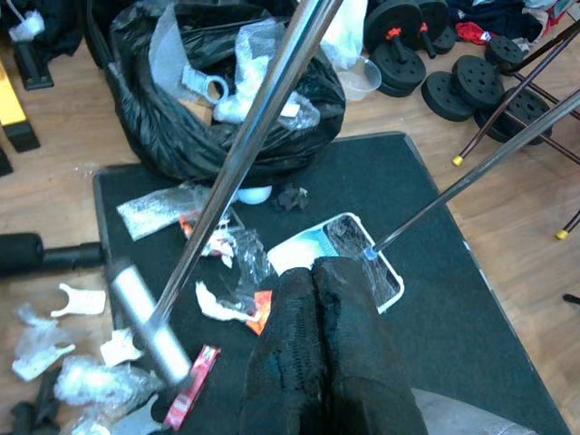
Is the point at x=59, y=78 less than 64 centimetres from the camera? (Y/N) N
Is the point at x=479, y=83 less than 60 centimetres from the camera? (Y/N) N
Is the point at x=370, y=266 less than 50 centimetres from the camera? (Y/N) N
